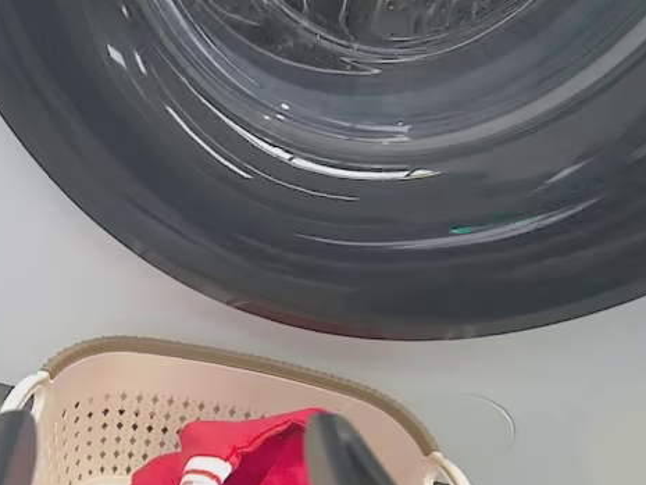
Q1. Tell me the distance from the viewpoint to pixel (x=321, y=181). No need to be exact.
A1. 41 cm from the camera.

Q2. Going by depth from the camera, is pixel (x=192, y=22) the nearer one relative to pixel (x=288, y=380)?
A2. Yes

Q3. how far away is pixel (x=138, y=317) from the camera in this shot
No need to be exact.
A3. 48 cm, roughly.

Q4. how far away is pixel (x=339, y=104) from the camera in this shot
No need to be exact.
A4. I'd say 43 cm.

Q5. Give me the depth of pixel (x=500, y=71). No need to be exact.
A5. Close to 42 cm.

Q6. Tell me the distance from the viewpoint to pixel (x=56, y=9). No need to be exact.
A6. 35 cm or so.

